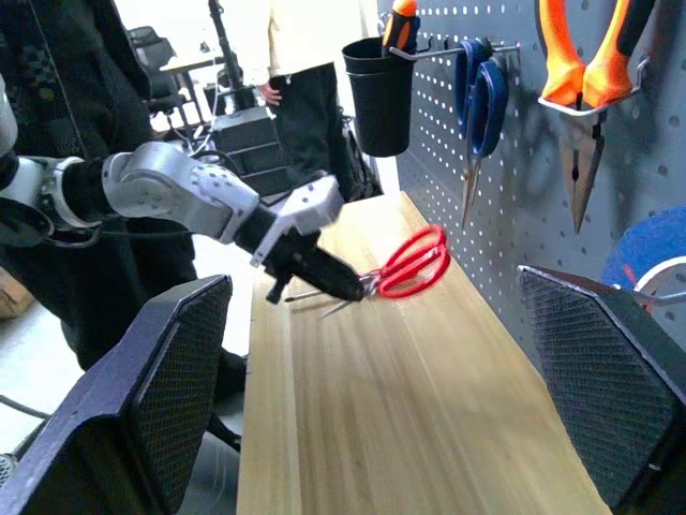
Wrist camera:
the spot at x=349, y=426 z-depth	15.4 in
deeper object, the spot at x=485, y=288 vs the spot at x=255, y=437	the spot at x=485, y=288
more distant: the spot at x=371, y=369 or the spot at x=249, y=461	the spot at x=371, y=369
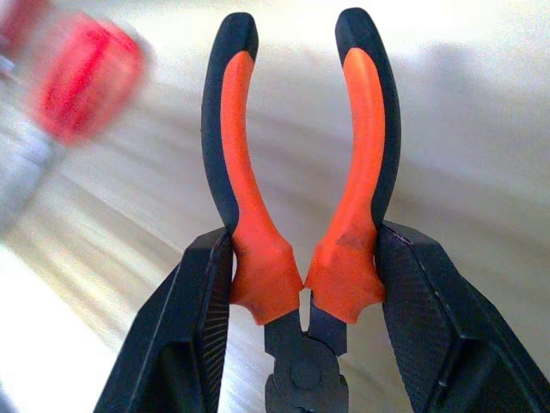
the spot at x=210, y=88 z-depth	3.6 in
deeper object, the spot at x=339, y=238 vs the spot at x=120, y=314	the spot at x=120, y=314
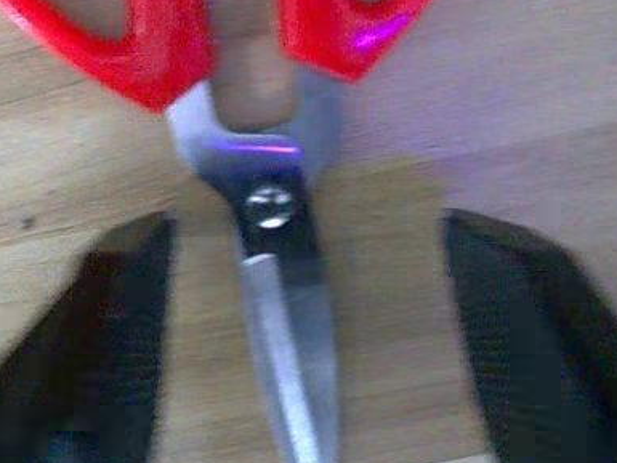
the spot at x=233, y=88 z-depth	3.9 in
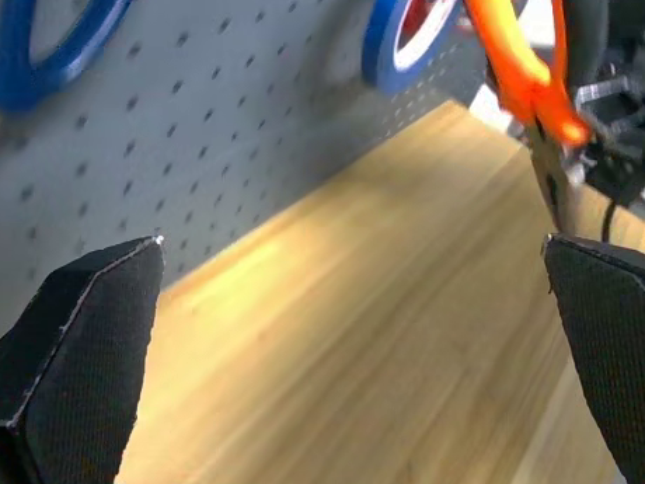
the spot at x=122, y=11 z-depth	5.5 in
